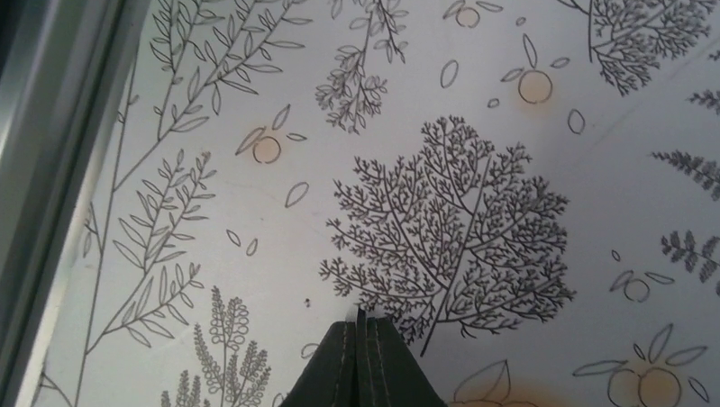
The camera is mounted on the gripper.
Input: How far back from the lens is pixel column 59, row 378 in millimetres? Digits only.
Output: 98
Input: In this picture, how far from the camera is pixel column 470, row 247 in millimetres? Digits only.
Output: 98
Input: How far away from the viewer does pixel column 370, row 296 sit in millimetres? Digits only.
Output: 98
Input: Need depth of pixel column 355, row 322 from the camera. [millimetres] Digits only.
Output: 97
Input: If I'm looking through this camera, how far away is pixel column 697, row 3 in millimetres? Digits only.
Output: 102
